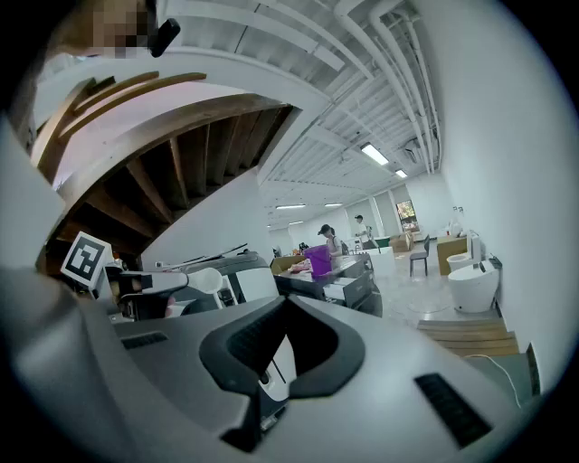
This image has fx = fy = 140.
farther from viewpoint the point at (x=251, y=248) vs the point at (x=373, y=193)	The point at (x=373, y=193).
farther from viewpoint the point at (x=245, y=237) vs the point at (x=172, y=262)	The point at (x=245, y=237).
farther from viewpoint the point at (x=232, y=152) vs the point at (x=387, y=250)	The point at (x=387, y=250).
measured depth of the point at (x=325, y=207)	5.2 metres.
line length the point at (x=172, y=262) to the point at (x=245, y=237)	1.1 metres.
